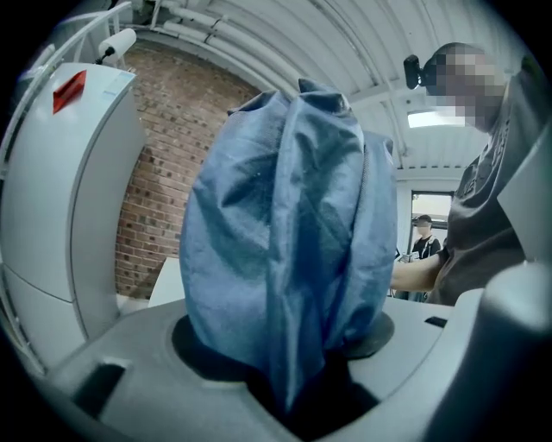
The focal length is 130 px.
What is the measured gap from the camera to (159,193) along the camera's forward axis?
0.714 meters

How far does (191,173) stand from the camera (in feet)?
2.731

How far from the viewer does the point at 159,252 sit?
0.737 metres

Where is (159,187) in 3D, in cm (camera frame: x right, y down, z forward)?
(-83.6, -24.0, 70.5)

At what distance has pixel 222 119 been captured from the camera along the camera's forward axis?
0.905 m

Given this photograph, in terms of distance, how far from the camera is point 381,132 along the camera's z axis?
151.9 centimetres

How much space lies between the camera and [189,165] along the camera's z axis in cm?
81.6

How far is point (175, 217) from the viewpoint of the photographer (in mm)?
798

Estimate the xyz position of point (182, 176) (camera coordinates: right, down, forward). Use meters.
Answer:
(-0.705, -0.333, 0.796)

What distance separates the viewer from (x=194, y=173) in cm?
84.8

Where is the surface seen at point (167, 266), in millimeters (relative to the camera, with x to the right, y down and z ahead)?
(-702, 278, 653)

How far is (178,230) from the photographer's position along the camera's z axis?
0.816m
